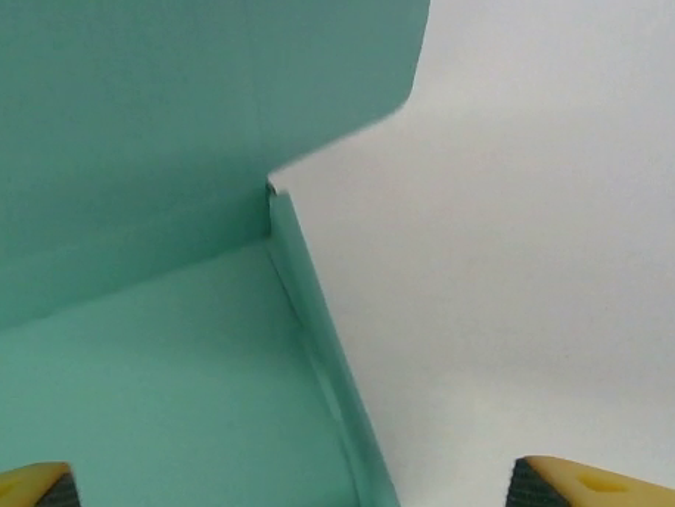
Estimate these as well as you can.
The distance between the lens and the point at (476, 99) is 0.21 meters.
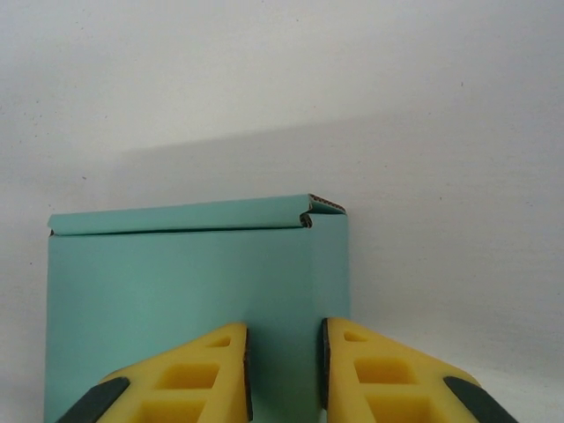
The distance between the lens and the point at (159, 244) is 0.10 meters.
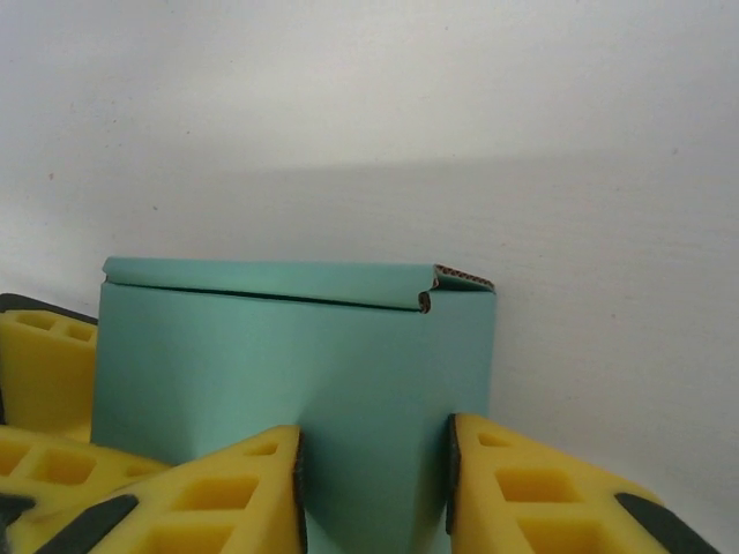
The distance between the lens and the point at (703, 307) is 0.09 meters.
